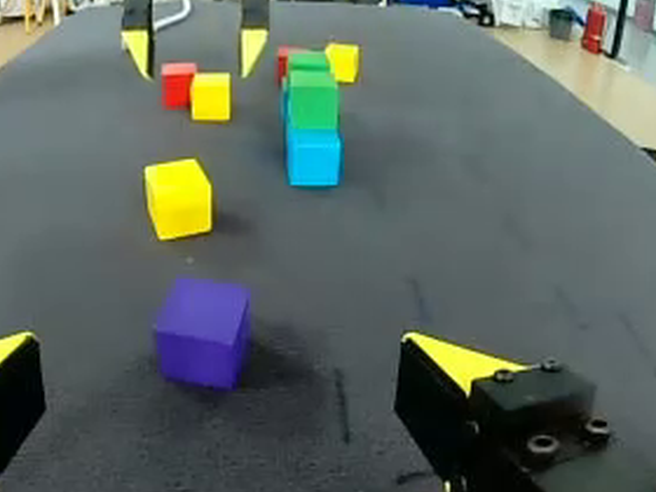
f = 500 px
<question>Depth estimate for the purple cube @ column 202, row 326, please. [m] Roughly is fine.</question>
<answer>0.17 m.</answer>
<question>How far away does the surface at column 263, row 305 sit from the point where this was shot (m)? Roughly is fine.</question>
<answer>0.23 m.</answer>
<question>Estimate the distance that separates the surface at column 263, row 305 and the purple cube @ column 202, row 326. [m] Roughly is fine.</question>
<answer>0.06 m.</answer>
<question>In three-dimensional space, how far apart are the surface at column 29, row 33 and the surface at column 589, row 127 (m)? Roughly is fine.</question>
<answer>4.11 m.</answer>
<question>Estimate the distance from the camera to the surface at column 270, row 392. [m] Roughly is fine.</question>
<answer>0.19 m.</answer>
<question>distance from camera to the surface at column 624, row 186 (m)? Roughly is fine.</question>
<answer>0.35 m.</answer>
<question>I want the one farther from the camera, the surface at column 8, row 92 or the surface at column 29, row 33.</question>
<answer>The surface at column 29, row 33.</answer>
